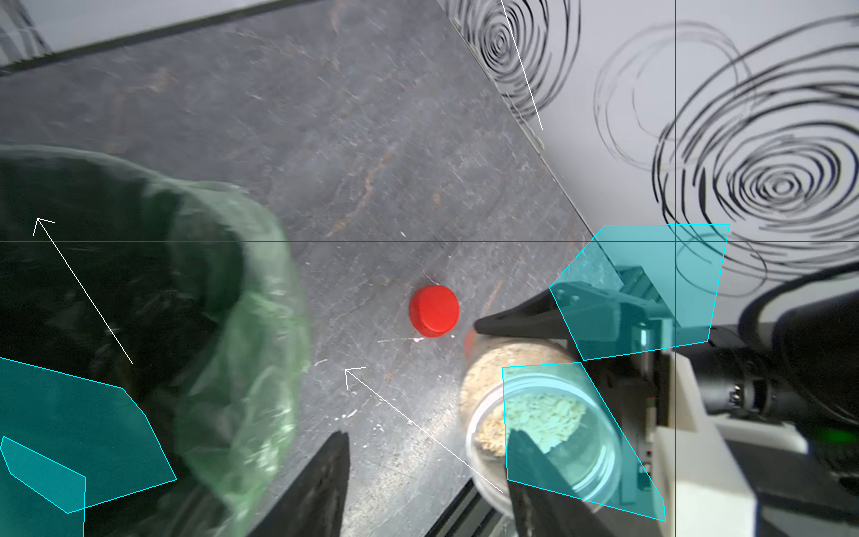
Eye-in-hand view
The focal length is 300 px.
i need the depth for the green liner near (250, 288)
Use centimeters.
~15.6 cm

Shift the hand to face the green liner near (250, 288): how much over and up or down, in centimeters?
left: 9.2 cm / up: 1.0 cm

